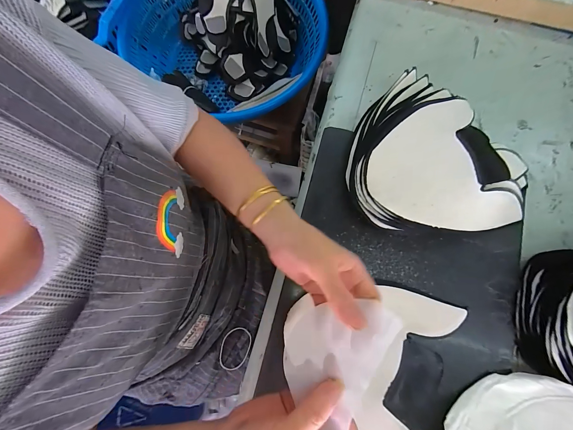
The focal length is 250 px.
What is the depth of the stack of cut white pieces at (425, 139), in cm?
34.2
